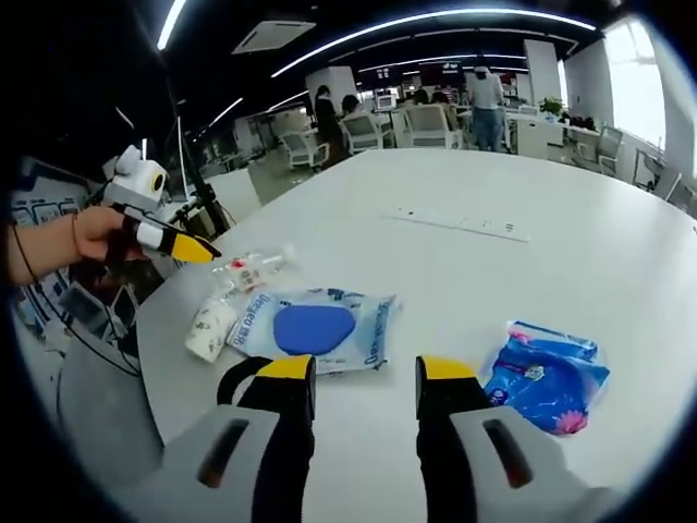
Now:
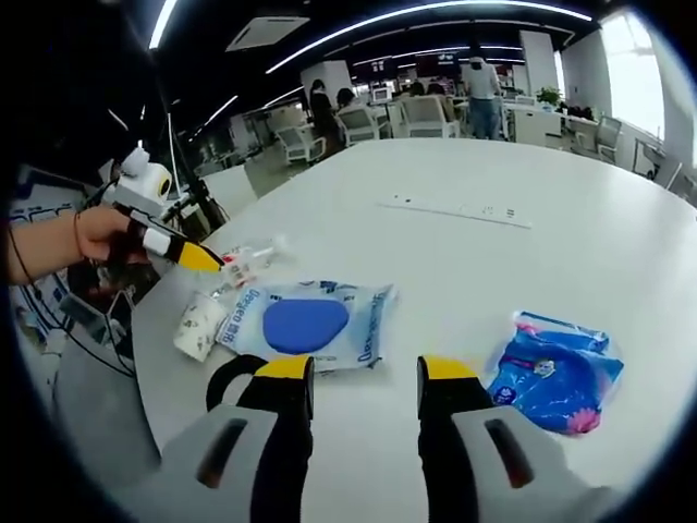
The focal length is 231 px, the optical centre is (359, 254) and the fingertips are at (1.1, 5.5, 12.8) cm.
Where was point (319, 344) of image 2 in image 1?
[327, 348]
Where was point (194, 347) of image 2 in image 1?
[205, 348]
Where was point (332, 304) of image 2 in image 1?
[339, 311]
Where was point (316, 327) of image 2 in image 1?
[324, 332]
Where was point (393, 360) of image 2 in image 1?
[396, 362]
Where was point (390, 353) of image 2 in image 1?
[394, 356]
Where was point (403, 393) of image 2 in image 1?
[403, 394]
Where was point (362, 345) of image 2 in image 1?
[368, 349]
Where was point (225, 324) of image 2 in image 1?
[236, 327]
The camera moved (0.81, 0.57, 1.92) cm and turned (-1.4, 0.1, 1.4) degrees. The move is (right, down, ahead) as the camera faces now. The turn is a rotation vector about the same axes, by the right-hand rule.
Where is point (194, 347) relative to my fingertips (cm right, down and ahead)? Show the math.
In image 1: (205, 348)
Lens distortion: too large to triangulate
Estimated depth ~ 20.9 cm
Right of the camera ~ -20.1 cm
Down from the camera ~ 11.2 cm
From the fingertips = (right, down, depth) - fingertips = (-20.1, 11.2, 20.9) - (1.1, 5.5, 12.8) = (-21.2, 5.7, 8.1) cm
Would closing now pinch that exact spot? no
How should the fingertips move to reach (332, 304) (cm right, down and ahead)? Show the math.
In image 1: (339, 311)
Lens distortion: small
Corrected for the turn = (339, 311) rotated by (1.4, -0.1, -1.4) degrees = (340, 306)
Parallax in x = 340 - 332 = 8 px, too small to triangulate
Estimated depth ~ 25.6 cm
Right of the camera ~ -3.1 cm
Down from the camera ~ 5.7 cm
From the fingertips = (right, down, depth) - fingertips = (-3.1, 5.7, 25.6) - (1.1, 5.5, 12.8) = (-4.2, 0.2, 12.8) cm
Would closing now pinch that exact spot? no
